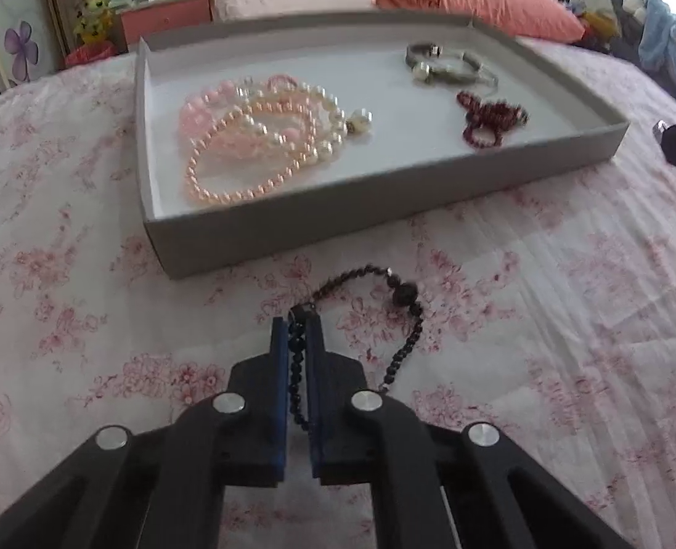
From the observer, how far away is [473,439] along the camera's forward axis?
2.75 inches

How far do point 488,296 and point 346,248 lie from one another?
2.57 inches

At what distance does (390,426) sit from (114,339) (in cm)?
11.0

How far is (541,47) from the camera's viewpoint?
381 mm

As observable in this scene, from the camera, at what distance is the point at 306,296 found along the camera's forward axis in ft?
0.482

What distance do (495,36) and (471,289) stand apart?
0.968 feet

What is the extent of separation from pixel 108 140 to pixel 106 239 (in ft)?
0.282

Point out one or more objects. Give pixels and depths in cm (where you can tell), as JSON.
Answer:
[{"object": "black bead bracelet", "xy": [400, 299]}, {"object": "grey tray", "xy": [360, 229], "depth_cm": 16.6}]

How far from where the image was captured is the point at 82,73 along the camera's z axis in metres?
0.251

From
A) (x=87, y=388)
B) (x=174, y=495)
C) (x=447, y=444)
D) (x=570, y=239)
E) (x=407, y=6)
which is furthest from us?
(x=407, y=6)

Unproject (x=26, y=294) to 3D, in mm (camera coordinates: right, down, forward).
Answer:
(-140, 13, 129)

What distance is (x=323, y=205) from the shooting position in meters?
0.141

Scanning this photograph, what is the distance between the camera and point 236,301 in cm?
14.2

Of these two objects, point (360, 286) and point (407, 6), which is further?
point (407, 6)

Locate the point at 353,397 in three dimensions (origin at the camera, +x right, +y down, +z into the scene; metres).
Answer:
(0.004, 0.027, 0.081)

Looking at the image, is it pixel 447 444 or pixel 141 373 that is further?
pixel 141 373

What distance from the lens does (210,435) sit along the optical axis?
66 millimetres

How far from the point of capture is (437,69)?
25.7 cm
